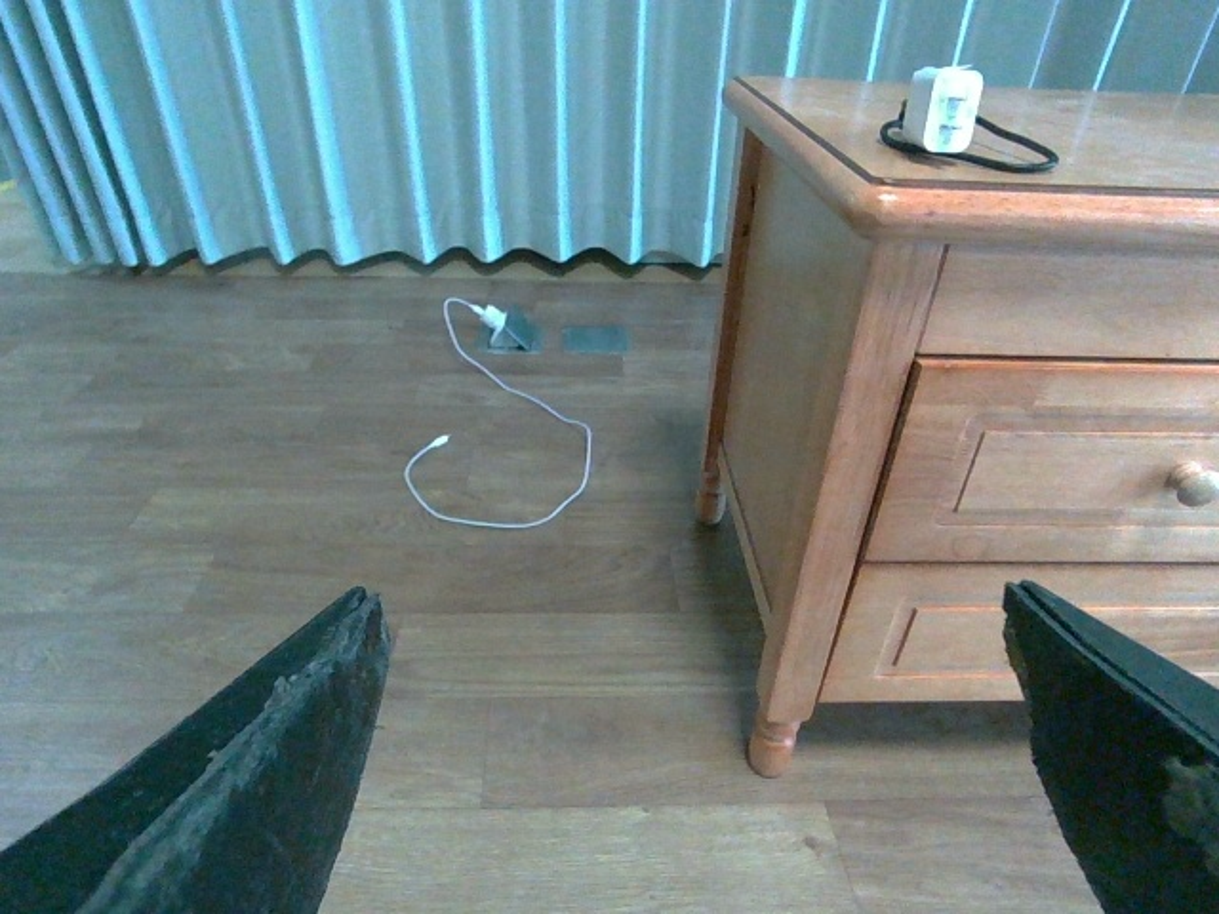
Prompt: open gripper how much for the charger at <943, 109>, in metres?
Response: Maybe 0.035 metres.

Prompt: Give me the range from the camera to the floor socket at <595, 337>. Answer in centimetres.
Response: The camera is 147.4 centimetres from the floor socket at <595, 337>.

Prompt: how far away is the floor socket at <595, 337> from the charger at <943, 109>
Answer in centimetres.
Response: 111.3 centimetres

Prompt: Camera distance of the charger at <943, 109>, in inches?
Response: It's 15.0 inches away.

